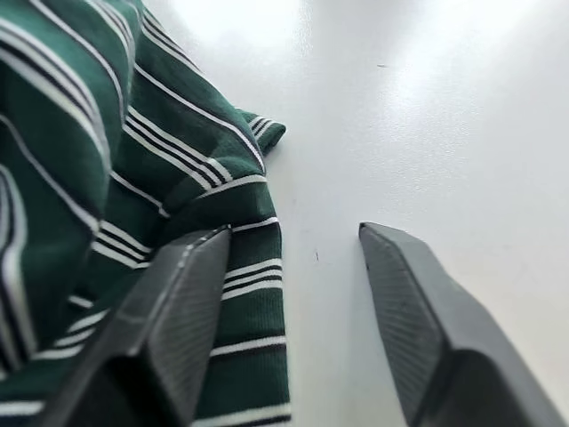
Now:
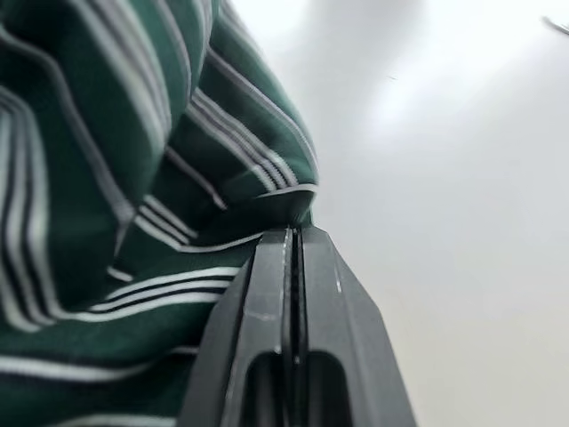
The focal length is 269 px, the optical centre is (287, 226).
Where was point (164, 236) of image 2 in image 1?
moved
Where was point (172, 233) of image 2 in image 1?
moved
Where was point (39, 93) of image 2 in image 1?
moved
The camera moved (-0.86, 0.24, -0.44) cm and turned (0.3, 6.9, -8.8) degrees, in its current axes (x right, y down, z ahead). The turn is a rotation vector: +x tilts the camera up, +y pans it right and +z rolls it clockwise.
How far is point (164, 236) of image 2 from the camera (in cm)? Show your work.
In image 1: it moved, so can't triangulate
Depth by eye ≈ 9.2 cm
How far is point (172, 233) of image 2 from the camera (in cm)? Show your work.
In image 1: it moved, so can't triangulate
Depth by eye ≈ 9.3 cm
